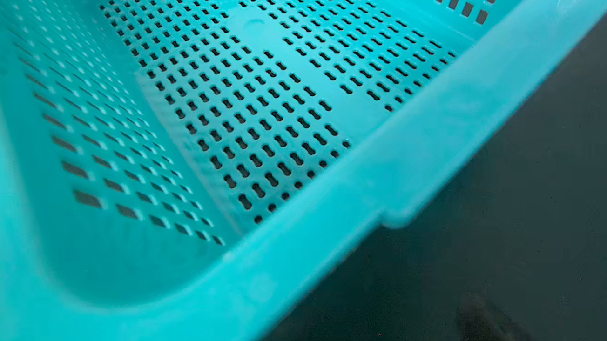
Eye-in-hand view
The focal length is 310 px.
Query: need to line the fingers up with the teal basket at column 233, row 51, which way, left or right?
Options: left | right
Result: left
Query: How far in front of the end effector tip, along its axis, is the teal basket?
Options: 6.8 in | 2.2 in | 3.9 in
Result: 6.8 in
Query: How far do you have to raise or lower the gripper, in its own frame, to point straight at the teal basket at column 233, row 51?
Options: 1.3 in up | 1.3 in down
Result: 1.3 in up
